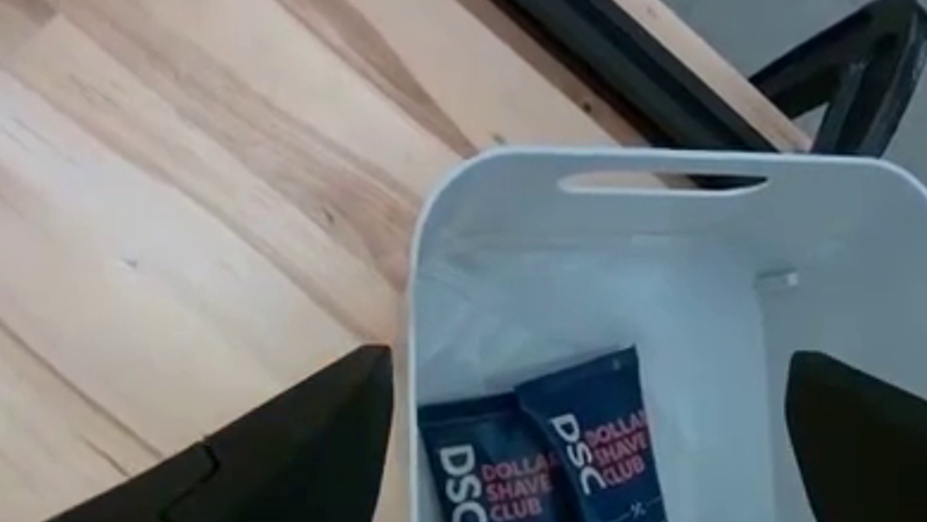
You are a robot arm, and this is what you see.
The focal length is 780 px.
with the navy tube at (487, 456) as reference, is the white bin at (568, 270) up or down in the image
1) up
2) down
1
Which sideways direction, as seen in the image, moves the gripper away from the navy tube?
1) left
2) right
2
